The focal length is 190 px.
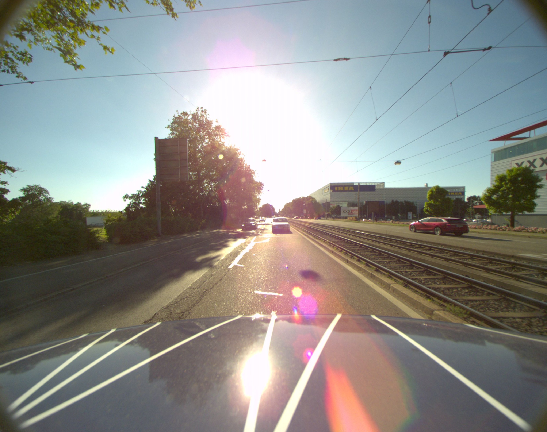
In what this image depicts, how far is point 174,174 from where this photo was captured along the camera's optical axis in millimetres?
15340

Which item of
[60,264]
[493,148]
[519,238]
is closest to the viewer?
[60,264]

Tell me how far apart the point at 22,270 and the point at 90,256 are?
2.17m

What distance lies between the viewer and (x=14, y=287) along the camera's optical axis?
4.79 m

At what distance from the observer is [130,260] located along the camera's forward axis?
7645mm

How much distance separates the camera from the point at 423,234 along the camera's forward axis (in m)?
17.9

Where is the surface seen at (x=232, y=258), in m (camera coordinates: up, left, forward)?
(-1.64, 1.70, 7.84)

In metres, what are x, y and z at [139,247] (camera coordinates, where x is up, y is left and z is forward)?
(-1.67, 7.72, 10.95)

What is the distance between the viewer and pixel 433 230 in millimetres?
16709

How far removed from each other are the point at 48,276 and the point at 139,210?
18.7m

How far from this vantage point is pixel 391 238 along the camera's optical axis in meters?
14.8

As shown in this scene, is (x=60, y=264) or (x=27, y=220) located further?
(x=27, y=220)

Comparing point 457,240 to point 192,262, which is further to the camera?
point 457,240

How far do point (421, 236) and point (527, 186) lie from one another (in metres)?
15.9

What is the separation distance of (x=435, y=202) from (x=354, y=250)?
32.5 meters

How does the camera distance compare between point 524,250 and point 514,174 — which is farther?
point 514,174

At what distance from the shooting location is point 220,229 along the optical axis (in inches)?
976

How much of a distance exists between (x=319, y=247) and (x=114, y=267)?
8302 millimetres

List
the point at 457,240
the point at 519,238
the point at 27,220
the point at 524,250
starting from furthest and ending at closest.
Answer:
the point at 519,238 → the point at 457,240 → the point at 524,250 → the point at 27,220

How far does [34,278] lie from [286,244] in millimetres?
9430

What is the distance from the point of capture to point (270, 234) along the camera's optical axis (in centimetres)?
1700

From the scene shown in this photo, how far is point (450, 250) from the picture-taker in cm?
972

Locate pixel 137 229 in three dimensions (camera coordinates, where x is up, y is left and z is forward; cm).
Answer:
(-72, 900, 1261)
